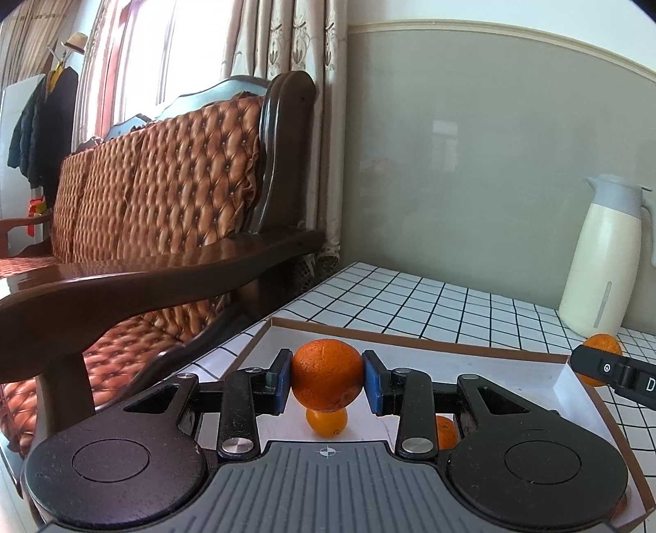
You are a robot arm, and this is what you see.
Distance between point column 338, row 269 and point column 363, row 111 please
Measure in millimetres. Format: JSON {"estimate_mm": 365}
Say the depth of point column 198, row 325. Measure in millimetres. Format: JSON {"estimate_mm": 575}
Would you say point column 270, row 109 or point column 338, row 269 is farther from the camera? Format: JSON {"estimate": "point column 338, row 269"}
